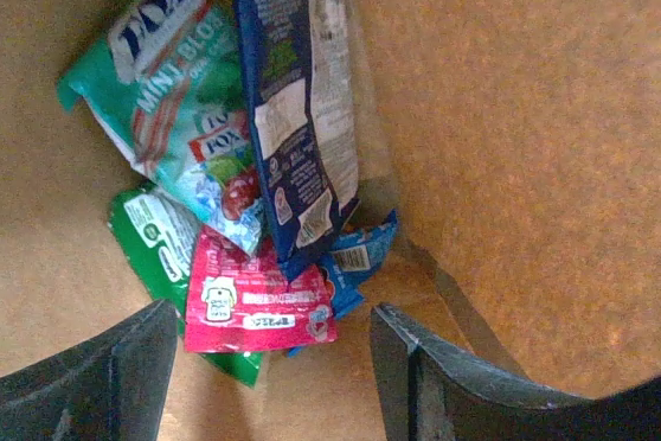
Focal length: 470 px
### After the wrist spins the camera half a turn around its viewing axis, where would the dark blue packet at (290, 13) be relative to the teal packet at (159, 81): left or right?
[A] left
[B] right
A

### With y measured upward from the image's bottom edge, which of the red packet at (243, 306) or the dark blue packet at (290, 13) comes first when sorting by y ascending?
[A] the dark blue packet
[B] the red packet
B

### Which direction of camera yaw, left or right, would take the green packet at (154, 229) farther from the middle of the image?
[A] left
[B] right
B

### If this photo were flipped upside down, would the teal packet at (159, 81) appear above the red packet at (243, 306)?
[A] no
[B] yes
A

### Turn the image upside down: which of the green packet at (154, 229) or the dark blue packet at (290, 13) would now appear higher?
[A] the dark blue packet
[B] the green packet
B

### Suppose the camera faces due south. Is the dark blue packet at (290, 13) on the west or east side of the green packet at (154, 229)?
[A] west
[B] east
A

